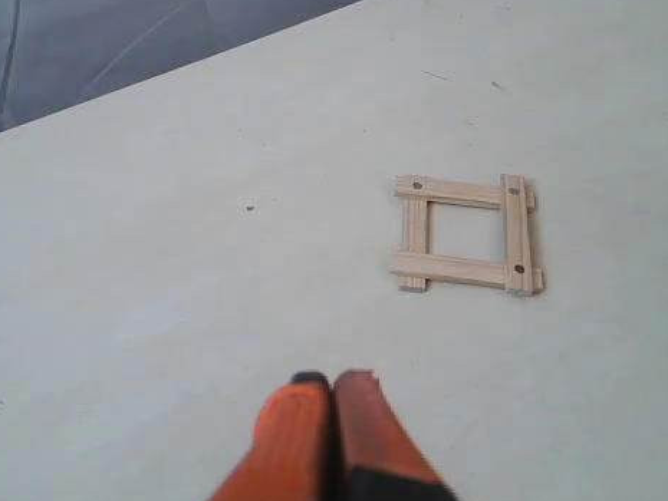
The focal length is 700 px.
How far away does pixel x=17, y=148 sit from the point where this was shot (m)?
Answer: 0.618 metres
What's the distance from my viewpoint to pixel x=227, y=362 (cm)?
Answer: 48.6 centimetres
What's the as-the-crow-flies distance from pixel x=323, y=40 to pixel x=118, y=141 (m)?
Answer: 0.229 metres
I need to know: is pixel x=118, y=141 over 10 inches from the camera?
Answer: yes
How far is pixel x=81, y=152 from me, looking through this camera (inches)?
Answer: 24.2 inches
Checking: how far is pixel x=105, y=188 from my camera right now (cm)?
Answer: 58.7 centimetres
